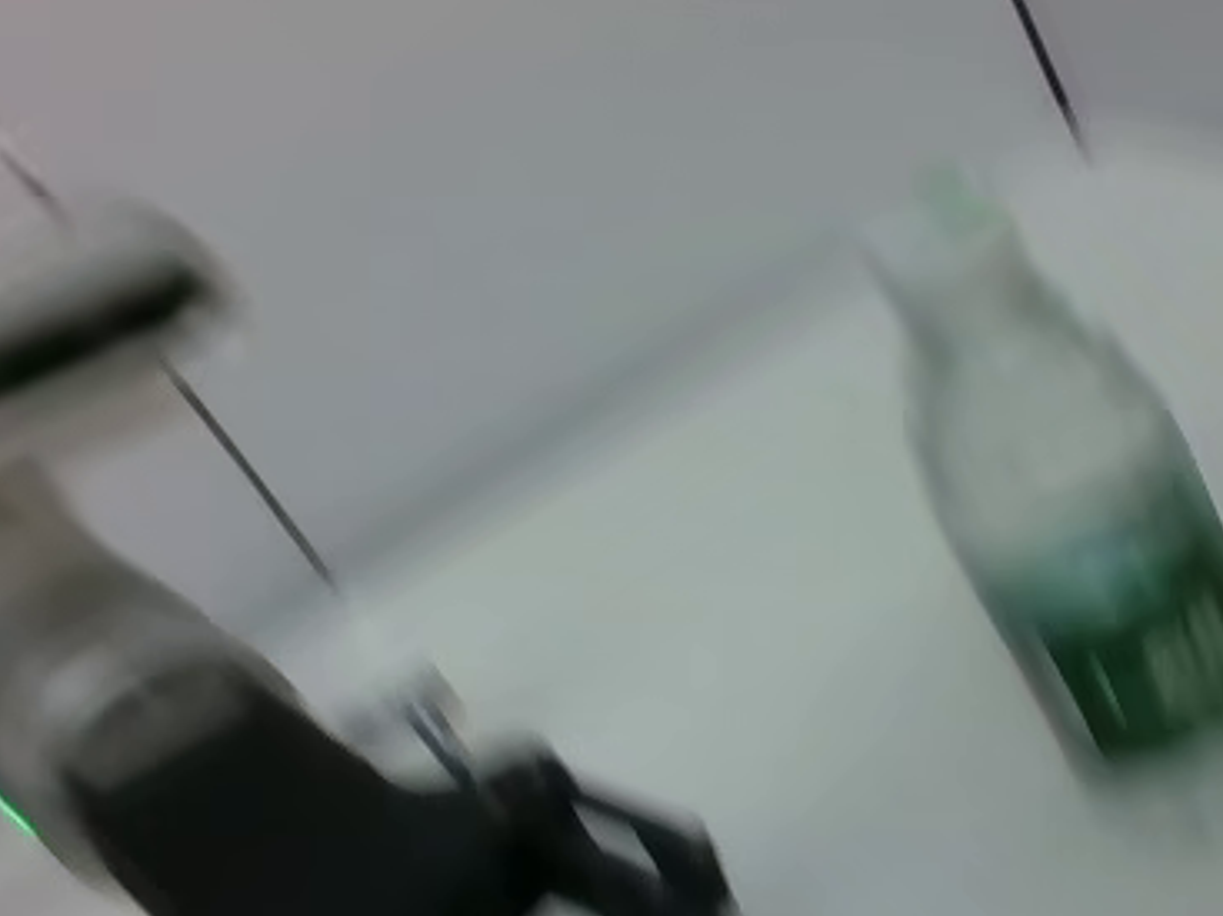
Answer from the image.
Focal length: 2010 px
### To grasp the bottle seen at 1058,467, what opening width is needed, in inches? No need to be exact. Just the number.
2

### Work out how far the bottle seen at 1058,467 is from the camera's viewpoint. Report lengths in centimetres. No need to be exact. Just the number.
44

